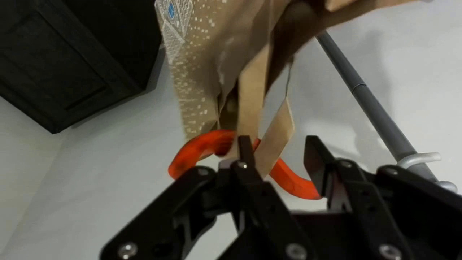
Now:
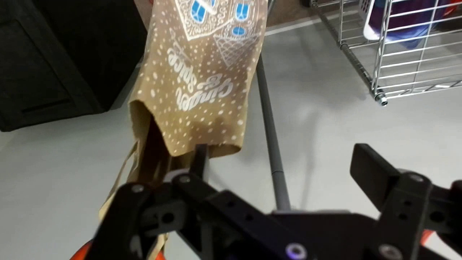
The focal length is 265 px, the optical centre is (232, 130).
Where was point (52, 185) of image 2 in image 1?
[112, 173]
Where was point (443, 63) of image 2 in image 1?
out of view
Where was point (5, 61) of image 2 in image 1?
[37, 61]
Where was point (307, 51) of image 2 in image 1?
out of view
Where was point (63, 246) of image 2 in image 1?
hidden
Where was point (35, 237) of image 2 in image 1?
[108, 221]
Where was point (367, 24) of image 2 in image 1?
out of view
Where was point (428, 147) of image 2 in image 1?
out of view
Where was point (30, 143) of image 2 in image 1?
[81, 142]
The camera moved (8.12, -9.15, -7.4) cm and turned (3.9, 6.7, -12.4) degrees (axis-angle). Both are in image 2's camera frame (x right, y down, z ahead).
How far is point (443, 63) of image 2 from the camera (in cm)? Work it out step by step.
Same point in image 1: out of view, so can't triangulate
Depth by eye ~ 88.7 cm
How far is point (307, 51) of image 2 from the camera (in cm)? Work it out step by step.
Same point in image 1: out of view, so can't triangulate
Depth by eye ~ 125.9 cm
